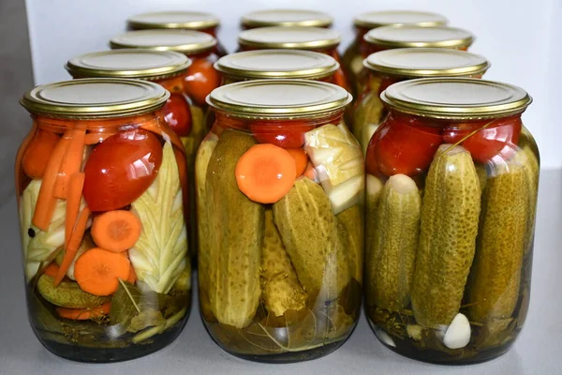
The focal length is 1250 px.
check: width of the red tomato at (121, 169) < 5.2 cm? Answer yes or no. Yes.
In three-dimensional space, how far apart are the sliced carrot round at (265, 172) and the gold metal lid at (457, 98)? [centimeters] They're about 12.2 cm apart.
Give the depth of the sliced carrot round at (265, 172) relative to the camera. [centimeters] Depth: 72.8 cm.
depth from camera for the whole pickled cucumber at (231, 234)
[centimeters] 74.7 cm from the camera.
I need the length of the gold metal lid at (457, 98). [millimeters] close to 88 mm
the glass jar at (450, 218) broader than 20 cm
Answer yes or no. No.
